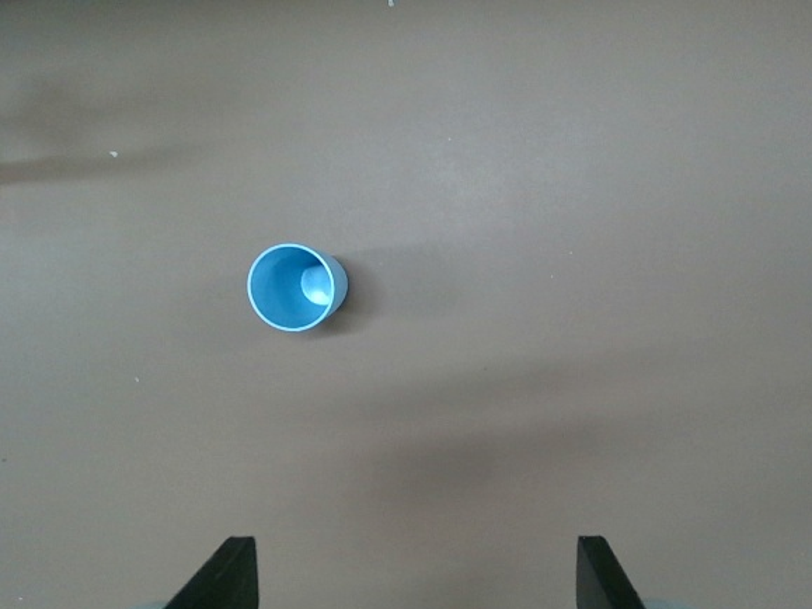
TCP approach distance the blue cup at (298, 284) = 41.3 centimeters
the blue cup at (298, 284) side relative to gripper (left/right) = left
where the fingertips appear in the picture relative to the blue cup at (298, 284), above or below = below
